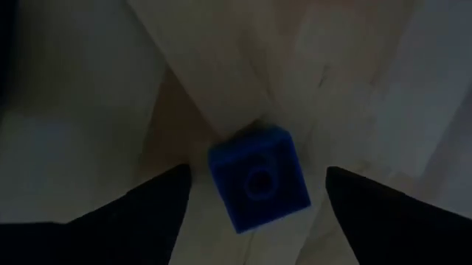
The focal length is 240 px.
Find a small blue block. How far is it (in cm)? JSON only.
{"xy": [254, 165], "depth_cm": 9.6}
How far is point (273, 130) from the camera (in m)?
0.104
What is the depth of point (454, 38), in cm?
10.7
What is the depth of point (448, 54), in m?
0.109
